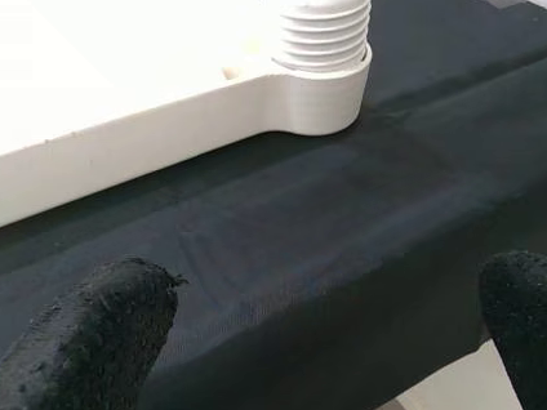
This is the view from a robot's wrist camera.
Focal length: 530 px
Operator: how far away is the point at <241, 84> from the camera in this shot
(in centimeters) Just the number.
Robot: 25.6
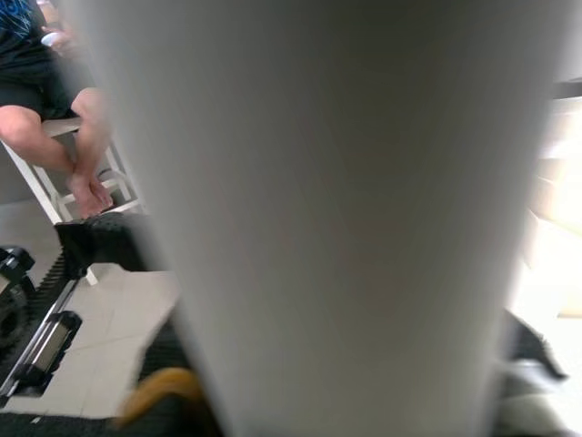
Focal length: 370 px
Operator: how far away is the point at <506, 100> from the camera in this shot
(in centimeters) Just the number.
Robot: 3.7
